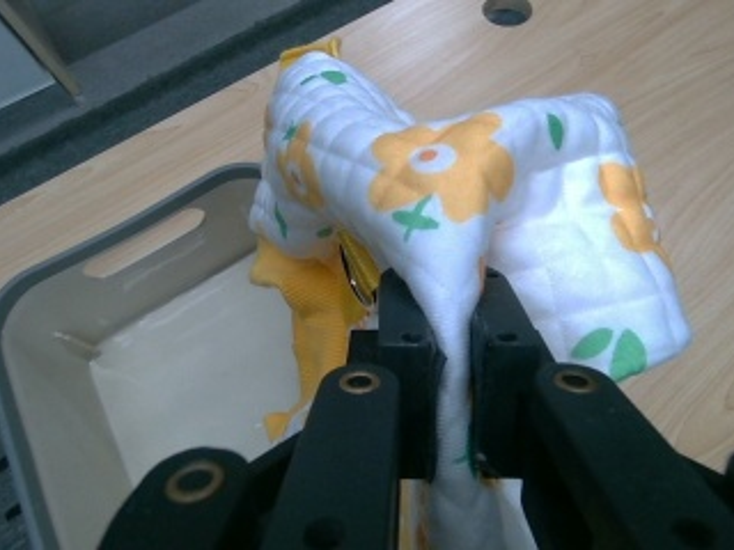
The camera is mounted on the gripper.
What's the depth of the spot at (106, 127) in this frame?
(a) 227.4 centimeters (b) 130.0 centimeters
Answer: b
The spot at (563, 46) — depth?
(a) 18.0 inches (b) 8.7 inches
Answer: a
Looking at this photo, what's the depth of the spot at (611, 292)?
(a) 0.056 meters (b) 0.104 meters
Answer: b
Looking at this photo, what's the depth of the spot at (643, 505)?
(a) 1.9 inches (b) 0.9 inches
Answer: a
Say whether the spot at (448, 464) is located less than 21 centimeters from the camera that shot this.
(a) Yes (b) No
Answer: a
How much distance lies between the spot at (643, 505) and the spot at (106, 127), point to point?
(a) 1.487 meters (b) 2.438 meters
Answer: a
